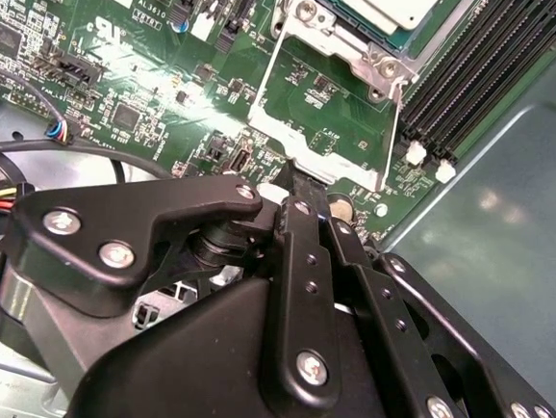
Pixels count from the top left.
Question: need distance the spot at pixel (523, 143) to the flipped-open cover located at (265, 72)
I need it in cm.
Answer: Somewhere around 12.6 cm.

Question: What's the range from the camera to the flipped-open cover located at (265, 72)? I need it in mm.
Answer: Its depth is about 178 mm.

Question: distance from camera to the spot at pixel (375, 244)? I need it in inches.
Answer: Maybe 9.4 in.

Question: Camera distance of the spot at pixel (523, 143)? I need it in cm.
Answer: Maybe 17.9 cm.

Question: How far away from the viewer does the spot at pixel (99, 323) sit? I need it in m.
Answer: I'd say 0.068 m.

